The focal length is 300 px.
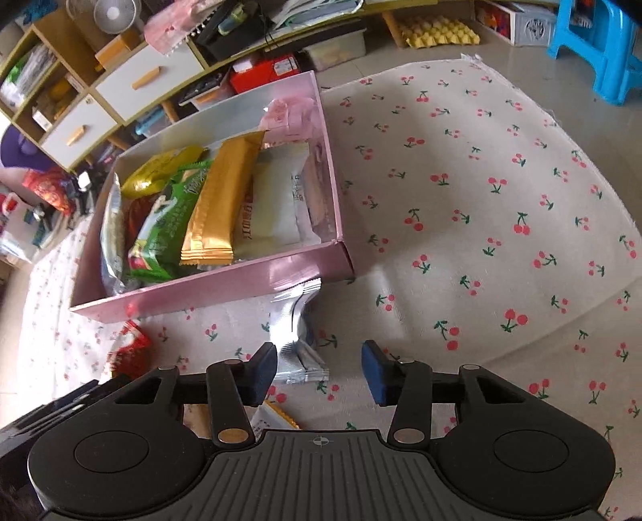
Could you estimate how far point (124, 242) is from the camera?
216 millimetres

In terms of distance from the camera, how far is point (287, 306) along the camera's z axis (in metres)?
0.172

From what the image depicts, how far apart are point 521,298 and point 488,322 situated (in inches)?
1.05

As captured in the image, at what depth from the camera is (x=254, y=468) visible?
0.153ft

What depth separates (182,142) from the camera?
281 mm

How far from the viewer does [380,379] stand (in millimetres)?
91

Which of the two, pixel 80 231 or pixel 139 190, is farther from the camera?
pixel 80 231

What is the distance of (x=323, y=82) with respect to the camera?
2.689 ft

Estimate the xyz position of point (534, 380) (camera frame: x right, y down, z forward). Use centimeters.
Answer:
(11.8, 5.8, 12.9)

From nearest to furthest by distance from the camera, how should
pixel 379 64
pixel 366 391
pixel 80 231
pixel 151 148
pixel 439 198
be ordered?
pixel 366 391 < pixel 439 198 < pixel 151 148 < pixel 80 231 < pixel 379 64

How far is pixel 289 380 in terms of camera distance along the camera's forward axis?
0.168m

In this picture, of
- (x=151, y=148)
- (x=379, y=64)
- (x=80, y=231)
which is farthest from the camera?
(x=379, y=64)

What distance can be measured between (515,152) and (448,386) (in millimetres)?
195

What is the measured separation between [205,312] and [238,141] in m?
0.124

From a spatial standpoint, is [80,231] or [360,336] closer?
[360,336]

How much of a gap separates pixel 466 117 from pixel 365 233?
0.469 ft

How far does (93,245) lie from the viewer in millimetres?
235

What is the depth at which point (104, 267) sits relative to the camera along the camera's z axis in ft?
0.693

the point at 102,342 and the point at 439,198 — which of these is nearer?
the point at 439,198

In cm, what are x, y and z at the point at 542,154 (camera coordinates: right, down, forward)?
(16.8, -9.4, 16.9)

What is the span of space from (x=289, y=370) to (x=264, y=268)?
2.33 inches

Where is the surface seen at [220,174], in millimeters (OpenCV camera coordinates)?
(-66, -66, 178)

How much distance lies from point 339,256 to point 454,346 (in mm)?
81
